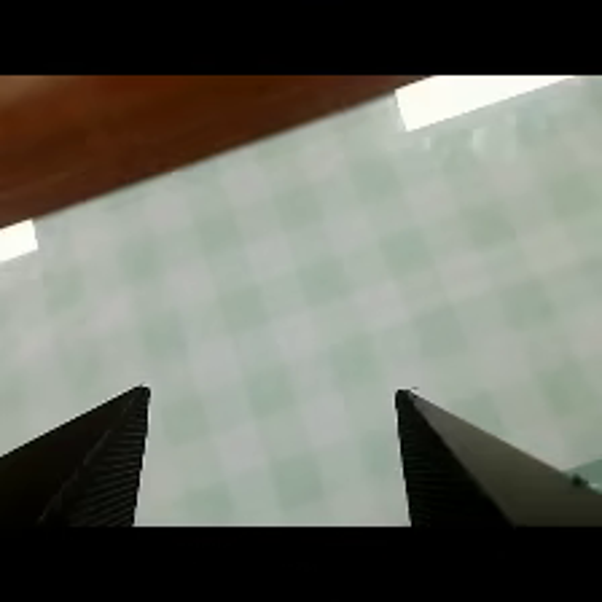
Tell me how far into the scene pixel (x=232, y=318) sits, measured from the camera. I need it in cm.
Approximately 56.7 cm.
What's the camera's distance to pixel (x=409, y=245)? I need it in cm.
Looks like 56.8 cm.
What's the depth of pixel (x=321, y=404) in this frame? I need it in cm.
About 53.7 cm.
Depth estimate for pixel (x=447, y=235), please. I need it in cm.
Maybe 56.7 cm.
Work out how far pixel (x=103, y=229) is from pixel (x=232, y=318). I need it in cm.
It comes to 15.4 cm.
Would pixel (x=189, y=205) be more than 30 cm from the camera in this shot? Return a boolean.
True
